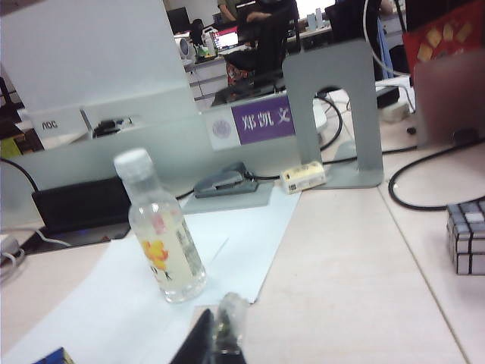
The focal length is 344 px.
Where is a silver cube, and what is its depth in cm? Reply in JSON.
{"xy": [468, 235], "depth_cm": 36.3}
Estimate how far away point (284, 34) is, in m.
1.579
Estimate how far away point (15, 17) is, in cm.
84.0
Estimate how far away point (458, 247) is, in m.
0.373
